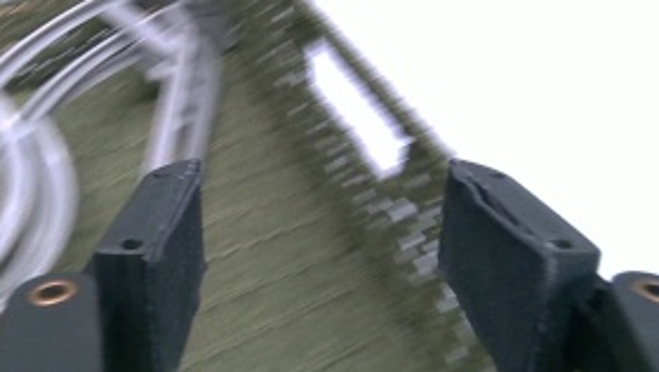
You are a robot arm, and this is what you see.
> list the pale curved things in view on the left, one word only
Strips
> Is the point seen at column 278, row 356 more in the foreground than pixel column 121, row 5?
Yes.
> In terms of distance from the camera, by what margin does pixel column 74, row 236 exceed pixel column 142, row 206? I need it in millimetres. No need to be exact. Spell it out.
One hundred eighty-one millimetres.
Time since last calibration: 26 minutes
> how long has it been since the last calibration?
It has been 26 minutes since the last calibration.
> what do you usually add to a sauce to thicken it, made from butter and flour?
A roux
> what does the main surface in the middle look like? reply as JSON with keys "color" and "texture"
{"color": "olive brown", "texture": "ridged or woven-looking"}
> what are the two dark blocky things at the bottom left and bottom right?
They are the fingers of the gripper.
